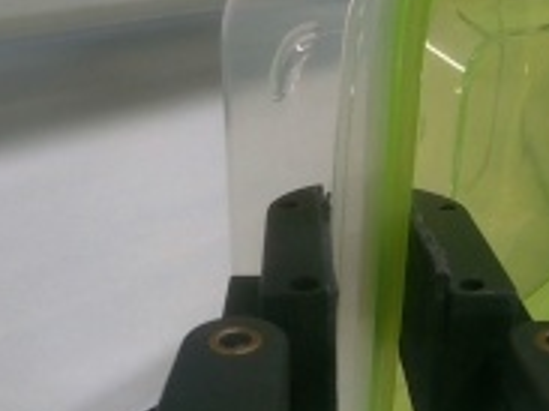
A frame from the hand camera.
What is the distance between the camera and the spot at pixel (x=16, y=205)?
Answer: about 22.6 centimetres
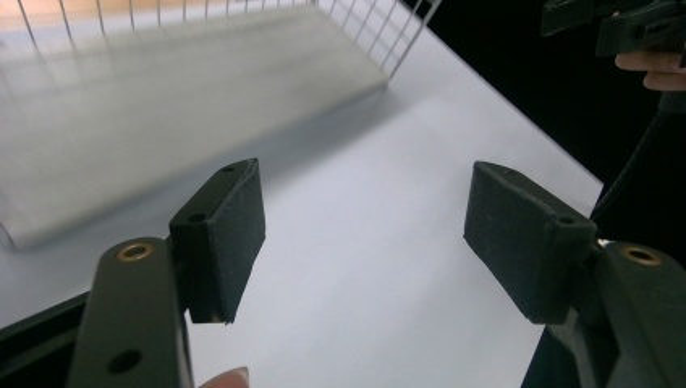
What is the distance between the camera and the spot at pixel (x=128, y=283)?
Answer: about 6.3 centimetres
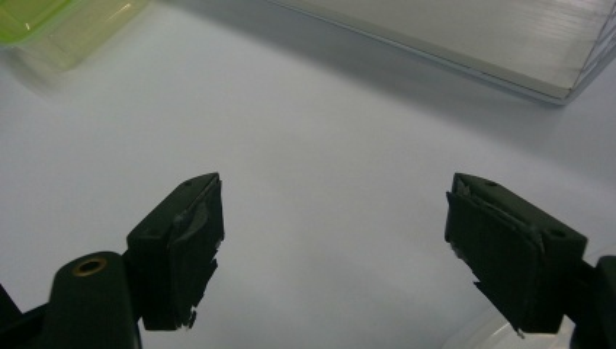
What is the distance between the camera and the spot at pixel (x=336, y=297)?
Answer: about 18.2 centimetres
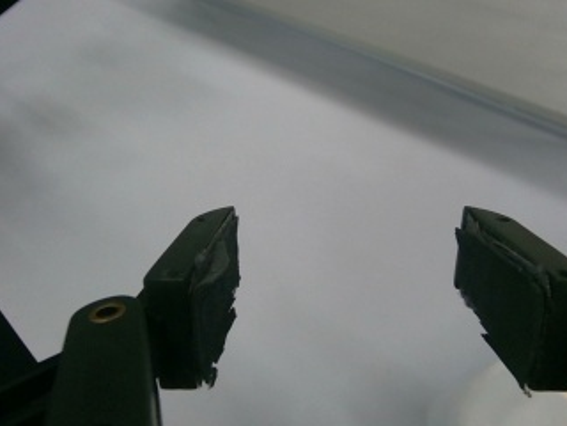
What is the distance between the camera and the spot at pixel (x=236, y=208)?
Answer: about 26.9 centimetres
